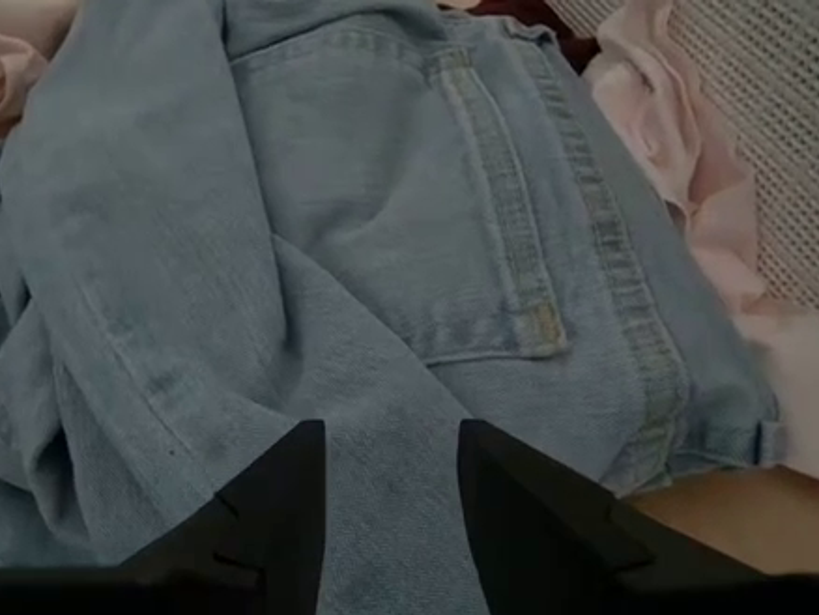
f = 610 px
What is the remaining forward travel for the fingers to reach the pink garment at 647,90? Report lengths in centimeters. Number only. 15.8
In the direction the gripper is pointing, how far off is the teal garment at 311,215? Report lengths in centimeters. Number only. 11.8
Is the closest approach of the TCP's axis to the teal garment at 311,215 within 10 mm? no
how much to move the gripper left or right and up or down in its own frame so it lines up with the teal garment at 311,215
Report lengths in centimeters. left by 1.8, up by 2.2
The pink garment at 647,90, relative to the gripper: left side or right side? right
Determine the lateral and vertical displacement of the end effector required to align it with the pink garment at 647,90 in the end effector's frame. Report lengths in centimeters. right by 11.2, up by 6.5
